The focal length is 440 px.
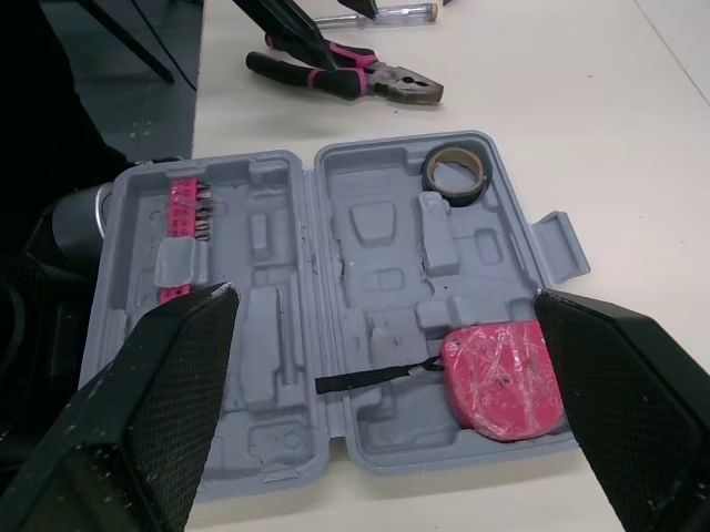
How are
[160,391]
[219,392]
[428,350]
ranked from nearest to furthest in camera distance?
1. [160,391]
2. [219,392]
3. [428,350]

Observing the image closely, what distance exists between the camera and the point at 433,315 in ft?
0.77

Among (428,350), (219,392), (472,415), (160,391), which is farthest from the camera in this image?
(428,350)

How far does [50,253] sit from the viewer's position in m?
0.32

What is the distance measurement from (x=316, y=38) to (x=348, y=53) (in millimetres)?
62

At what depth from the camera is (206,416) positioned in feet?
0.26

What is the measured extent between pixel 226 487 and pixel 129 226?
0.16 m

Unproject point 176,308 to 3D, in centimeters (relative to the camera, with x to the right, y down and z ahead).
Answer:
(-3.0, 0.7, 7.4)

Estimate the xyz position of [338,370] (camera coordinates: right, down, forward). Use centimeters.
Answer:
(-0.8, 5.0, 21.3)

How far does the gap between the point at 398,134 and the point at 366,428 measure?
205 mm

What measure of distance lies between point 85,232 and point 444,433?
296 mm

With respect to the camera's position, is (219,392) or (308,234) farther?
(308,234)

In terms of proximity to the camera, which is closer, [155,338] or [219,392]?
[155,338]

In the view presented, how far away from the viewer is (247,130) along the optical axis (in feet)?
1.04

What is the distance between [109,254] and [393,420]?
18.0cm

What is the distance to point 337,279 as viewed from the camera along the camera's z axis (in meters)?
0.24

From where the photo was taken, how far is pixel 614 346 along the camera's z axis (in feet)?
0.23

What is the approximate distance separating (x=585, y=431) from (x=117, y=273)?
24.0cm

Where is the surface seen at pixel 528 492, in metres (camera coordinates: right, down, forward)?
(0.083, 0.108, 0.205)

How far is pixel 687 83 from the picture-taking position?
0.34m

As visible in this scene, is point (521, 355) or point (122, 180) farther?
point (122, 180)

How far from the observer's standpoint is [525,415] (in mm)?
199

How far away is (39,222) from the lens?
1.097 feet
